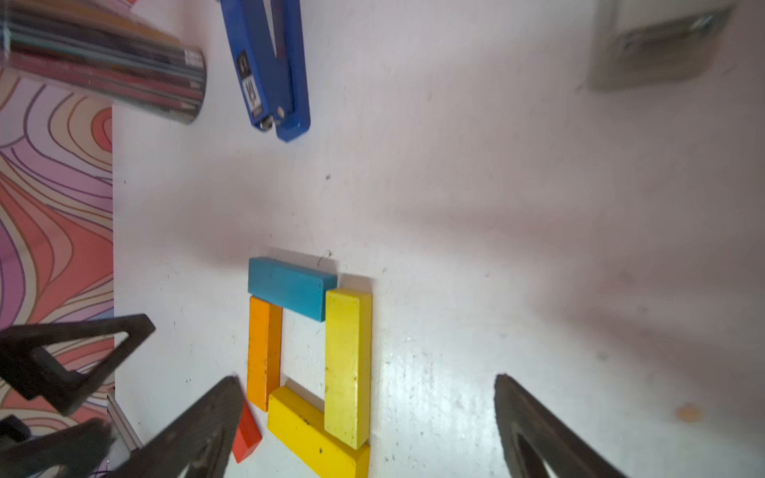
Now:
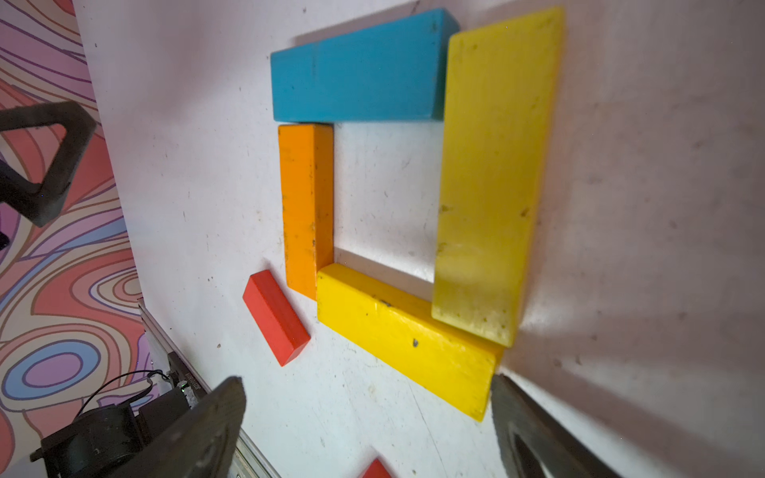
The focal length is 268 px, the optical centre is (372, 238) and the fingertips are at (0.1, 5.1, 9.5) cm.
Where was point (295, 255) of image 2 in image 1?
[254, 378]
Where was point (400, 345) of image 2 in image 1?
[313, 451]
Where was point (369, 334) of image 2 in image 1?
[296, 441]
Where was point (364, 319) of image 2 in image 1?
[294, 431]
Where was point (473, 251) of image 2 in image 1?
[340, 393]
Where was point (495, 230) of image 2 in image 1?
[347, 384]
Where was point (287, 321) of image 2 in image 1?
[245, 424]
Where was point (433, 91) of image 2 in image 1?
[321, 311]
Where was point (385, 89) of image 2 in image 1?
[302, 302]
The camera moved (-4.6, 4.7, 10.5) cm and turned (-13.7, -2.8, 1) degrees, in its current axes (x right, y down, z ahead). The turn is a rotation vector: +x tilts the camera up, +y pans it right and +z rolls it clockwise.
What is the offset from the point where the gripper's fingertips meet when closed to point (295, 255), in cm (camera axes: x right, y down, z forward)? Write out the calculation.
In image 1: (254, 378)
Lens distortion: small, but non-square pixels can throw off triangulation
Depth by eye ≈ 15.6 cm
Right of the camera = (x - centre x) · depth / focal length = (295 - 372) · 15.6 / 268 = -4.5 cm
Down from the camera = (y - centre y) · depth / focal length = (255 - 238) · 15.6 / 268 = 1.0 cm
Offset = (right, down, depth) - fingertips = (-4.5, 1.0, 15.6) - (0.1, 5.1, 9.5) = (-4.6, -4.1, 6.1) cm
Between the fingers? no
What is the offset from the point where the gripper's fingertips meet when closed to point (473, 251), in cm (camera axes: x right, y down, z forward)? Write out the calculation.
In image 1: (340, 393)
Lens distortion: small
With the camera's turn undone = (340, 393) rotated by (13.7, 2.8, -1) degrees = (358, 317)
Shift in x = 358 - 473 = -115 px
Pixels from centre = 358 - 372 = -14 px
Depth = (focal length · move right - pixels from centre · move ahead) / shift = (268 · (-4.6) - (-14) · 10.5) / (-115) = (-1232.8 - (-147)) / (-115) = -1085.8 / (-115) = 9.4 cm
Right of the camera = (x - centre x) · depth / focal length = (473 - 372) · 9.4 / 268 = 3.5 cm
Down from the camera = (y - centre y) · depth / focal length = (251 - 238) · 9.4 / 268 = 0.5 cm
Offset = (right, down, depth) - fingertips = (3.5, 0.5, 9.4) - (0.1, 5.1, 9.5) = (3.4, -4.6, -0.1) cm
Between the fingers? no
